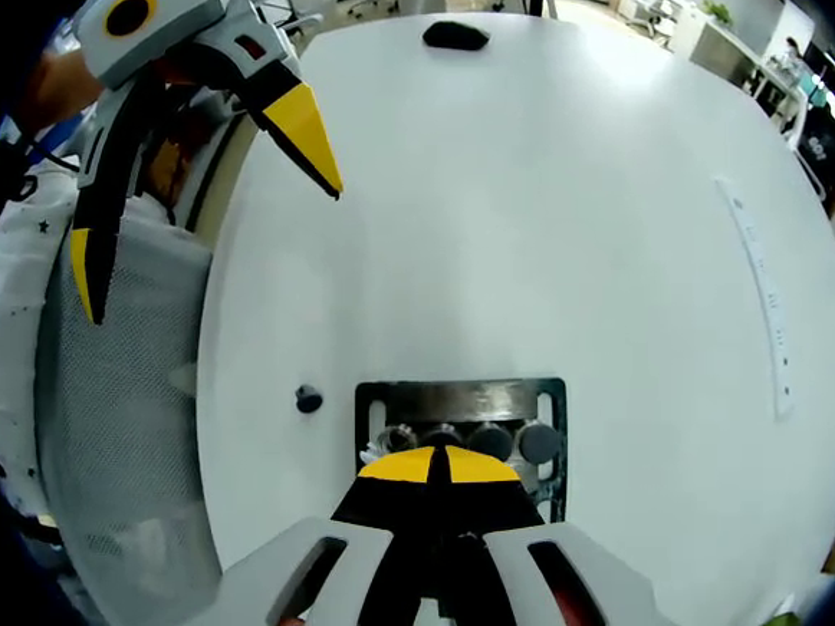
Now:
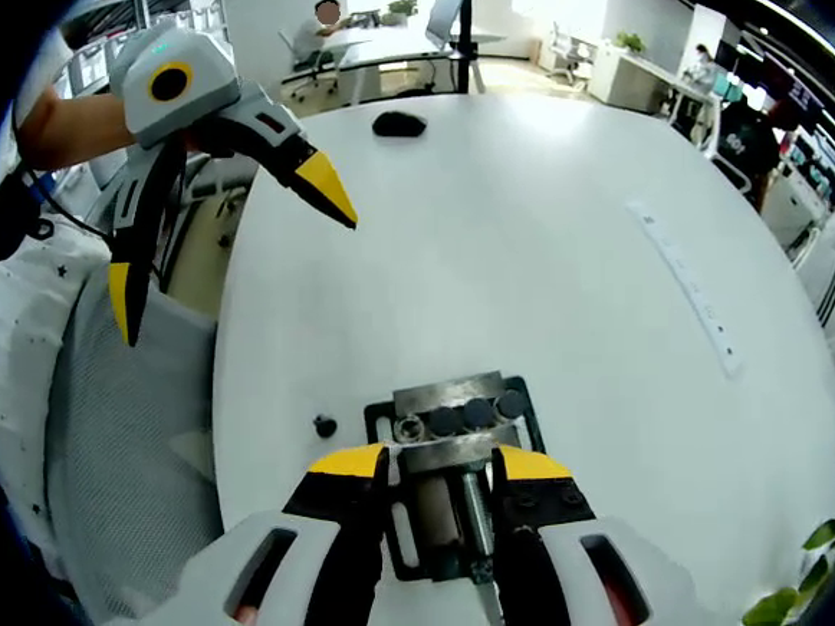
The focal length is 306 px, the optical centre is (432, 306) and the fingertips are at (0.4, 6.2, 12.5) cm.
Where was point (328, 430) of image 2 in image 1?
[312, 406]
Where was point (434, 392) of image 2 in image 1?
[443, 397]
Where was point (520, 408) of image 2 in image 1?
[550, 451]
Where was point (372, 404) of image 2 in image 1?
[368, 382]
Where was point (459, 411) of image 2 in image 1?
[469, 433]
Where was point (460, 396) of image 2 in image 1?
[476, 410]
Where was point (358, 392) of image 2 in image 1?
[354, 369]
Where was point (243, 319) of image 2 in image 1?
[244, 262]
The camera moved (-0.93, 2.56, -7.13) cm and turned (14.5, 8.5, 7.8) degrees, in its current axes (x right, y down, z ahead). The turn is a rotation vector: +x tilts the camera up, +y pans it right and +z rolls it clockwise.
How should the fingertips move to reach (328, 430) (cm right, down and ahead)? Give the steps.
Same point in image 1: (312, 406)
Lens distortion: noticeable, but triangulation still works here
With the camera's turn undone = (312, 406) rotated by (-14.5, -8.5, -7.8) degrees = (258, 538)
Shift in y = 538 - 430 = 108 px
Pixels from centre = 538 - 306 = 232 px
Depth = (focal length * move down - pixels from centre * move ahead) / shift = (306 * 2.56 - 232 * (-7.13)) / 108 = (783.36 - (-1654.16)) / 108 = 2437.52 / 108 = 22.6 cm
Right of the camera ~ -8.5 cm
Down from the camera ~ 10.1 cm
From the fingertips = (right, down, depth) - fingertips = (-8.5, 10.1, 22.6) - (0.4, 6.2, 12.5) = (-8.9, 3.9, 10.1) cm
Would the fingertips close on that exact spot? no
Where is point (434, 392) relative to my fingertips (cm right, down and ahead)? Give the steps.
Same point in image 1: (443, 397)
Lens distortion: small
With the camera's turn undone = (443, 397) rotated by (-14.5, -8.5, -7.8) degrees = (415, 491)
Shift in y = 491 - 392 = 99 px
Pixels from centre = 491 - 306 = 185 px
Depth = (focal length * move down - pixels from centre * move ahead) / shift = (306 * 2.56 - 185 * (-7.13)) / 99 = (783.36 - (-1319.05)) / 99 = 2102.41 / 99 = 21.2 cm
Right of the camera = (x - centre x) * depth / focal length = (434 - 432) * 21.2 / 306 = 0.1 cm
Down from the camera = (y - centre y) * depth / focal length = (392 - 306) * 21.2 / 306 = 6.0 cm
From the fingertips = (right, down, depth) - fingertips = (0.1, 6.0, 21.2) - (0.4, 6.2, 12.5) = (-0.3, -0.2, 8.7) cm
Would the fingertips close on that exact spot? no
